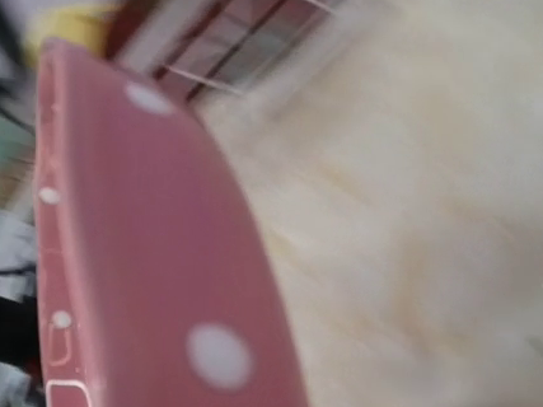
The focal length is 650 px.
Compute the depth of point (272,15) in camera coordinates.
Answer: 39.2 centimeters, roughly.
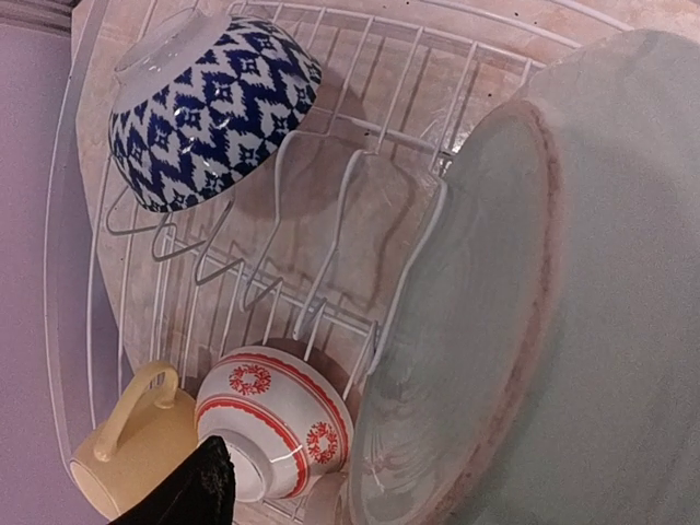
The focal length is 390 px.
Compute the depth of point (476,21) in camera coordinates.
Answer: 18.7 centimeters, roughly.
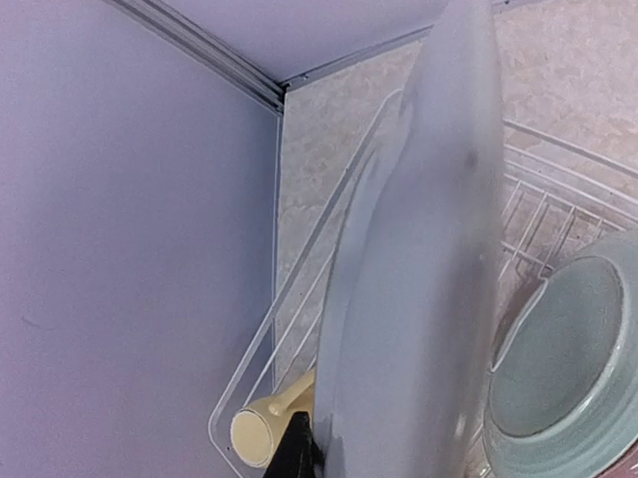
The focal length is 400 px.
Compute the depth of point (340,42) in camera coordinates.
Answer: 54.9 centimeters, roughly.
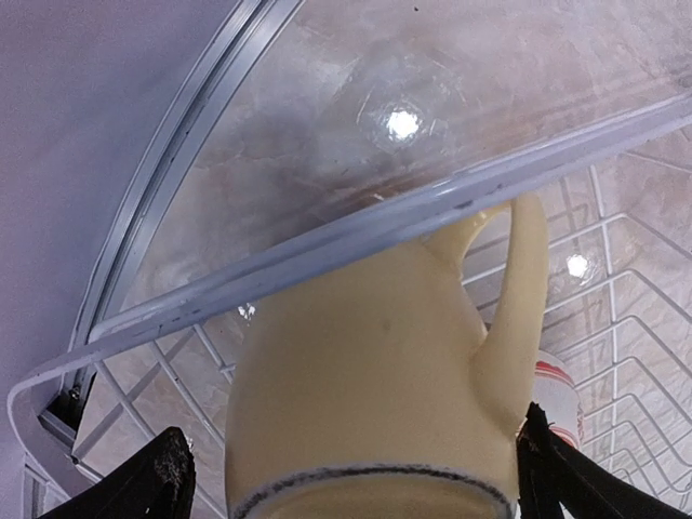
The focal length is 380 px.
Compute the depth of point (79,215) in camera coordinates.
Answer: 17.7 centimeters, roughly.
